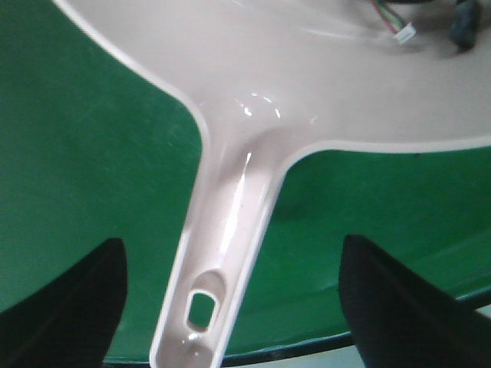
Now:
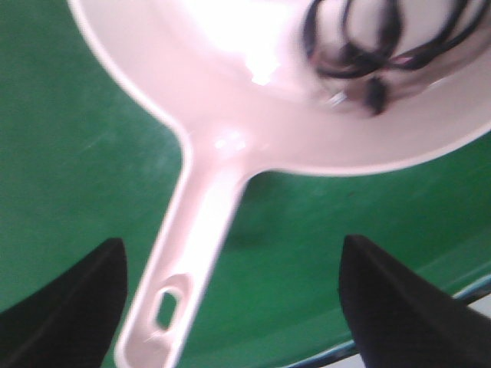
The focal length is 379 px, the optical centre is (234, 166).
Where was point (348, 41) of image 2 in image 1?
out of view
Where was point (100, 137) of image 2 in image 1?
[96, 104]
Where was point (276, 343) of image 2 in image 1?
[323, 315]
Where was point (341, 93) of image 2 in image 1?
[411, 24]
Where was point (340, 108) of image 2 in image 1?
[408, 44]
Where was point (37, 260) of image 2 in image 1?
[55, 238]
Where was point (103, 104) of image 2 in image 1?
[93, 63]
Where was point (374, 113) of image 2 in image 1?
[459, 49]
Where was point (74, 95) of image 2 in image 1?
[56, 54]
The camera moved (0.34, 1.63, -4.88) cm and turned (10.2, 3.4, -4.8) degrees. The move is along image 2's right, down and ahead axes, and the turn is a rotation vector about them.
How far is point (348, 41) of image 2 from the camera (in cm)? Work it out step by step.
Match in image 1: out of view, so can't triangulate
Estimated depth ≈ 18.5 cm
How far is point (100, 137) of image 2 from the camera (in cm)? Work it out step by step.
Match in image 1: (96, 104)
Lens distortion: small
With the camera's turn undone = (96, 104) rotated by (-10.2, -3.4, 4.8) degrees = (75, 159)
Parallax in x = 75 - 100 = -25 px
Pixels from centre = 75 - 234 = -159 px
Depth = (focal length × move right - pixels from centre × move ahead) / parallax = (379 × 0.34 - (-159) × (-4.88)) / (-25) = (128.86 - 775.92) / (-25) = -647.06 / (-25) = 25.9 cm
